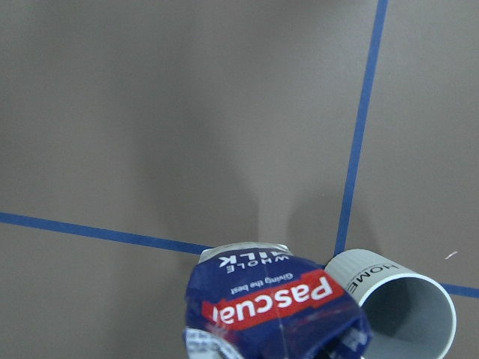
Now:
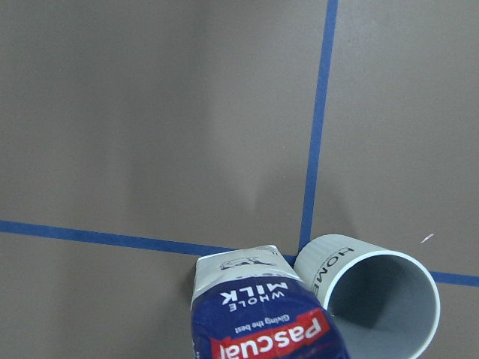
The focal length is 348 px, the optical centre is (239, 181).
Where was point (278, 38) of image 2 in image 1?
[323, 69]
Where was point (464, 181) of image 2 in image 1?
out of view
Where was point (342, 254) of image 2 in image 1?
[377, 270]
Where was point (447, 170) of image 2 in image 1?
[473, 194]
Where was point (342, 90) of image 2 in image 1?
[380, 118]
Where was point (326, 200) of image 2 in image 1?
[360, 217]
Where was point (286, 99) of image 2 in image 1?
[328, 124]
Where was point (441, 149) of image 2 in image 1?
[469, 175]
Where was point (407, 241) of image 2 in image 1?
[432, 257]
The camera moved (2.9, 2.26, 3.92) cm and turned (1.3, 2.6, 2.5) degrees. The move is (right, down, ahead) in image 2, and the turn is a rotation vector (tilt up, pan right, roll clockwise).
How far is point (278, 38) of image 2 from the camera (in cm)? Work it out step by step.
Same point in image 1: (323, 69)
Lens distortion: small
Without the rotation = (323, 69) rotated by (-1.3, -2.6, -2.5) degrees = (301, 76)
Parallax in y = 76 − 38 = 38 px
Pixels from centre = 76 − 181 = -105 px
Depth = (focal length × move down − pixels from centre × move ahead) ÷ parallax = (348 × 2.26 − (-105) × 3.92) ÷ 38 = (786.48 − (-411.6)) ÷ 38 = 1198.08 ÷ 38 = 31.5 cm
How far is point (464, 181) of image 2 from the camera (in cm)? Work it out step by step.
Same point in image 1: out of view, so can't triangulate
Depth by eye ≈ 33.8 cm
